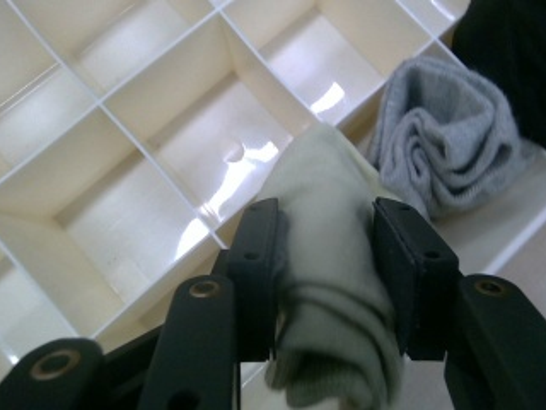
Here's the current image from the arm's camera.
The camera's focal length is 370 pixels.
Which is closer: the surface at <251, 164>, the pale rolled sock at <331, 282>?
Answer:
The pale rolled sock at <331, 282>
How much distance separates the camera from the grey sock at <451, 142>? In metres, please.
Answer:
0.110 m
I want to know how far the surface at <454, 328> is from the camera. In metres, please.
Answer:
0.070 m
